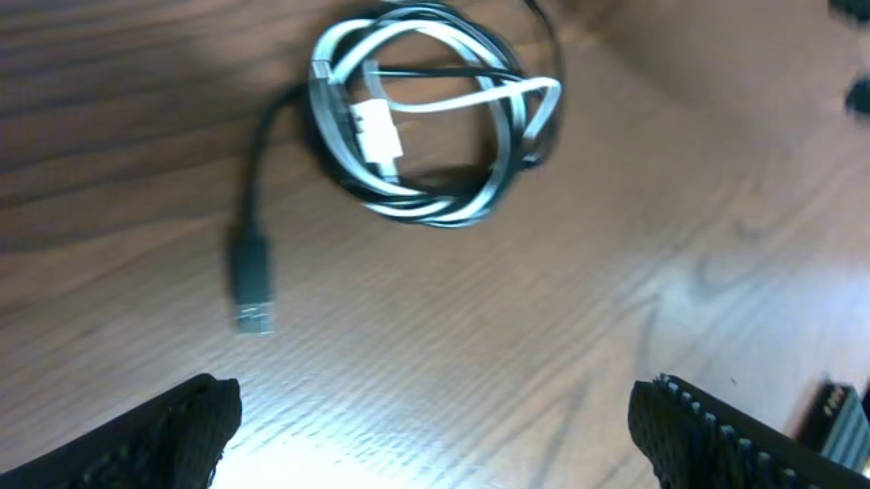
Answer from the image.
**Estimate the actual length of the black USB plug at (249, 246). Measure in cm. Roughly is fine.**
4 cm

